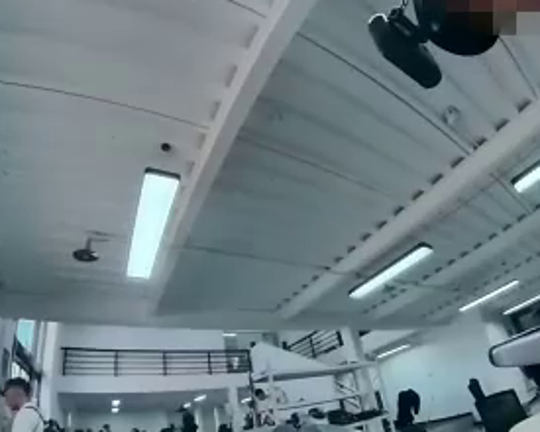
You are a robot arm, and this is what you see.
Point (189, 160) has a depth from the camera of 2.0 m.
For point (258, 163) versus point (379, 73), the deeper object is point (258, 163).
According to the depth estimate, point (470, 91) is 1.8 m from the camera.
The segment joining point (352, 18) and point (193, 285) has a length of 3.0 m.
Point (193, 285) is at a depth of 3.5 m.
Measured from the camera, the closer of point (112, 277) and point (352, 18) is point (352, 18).
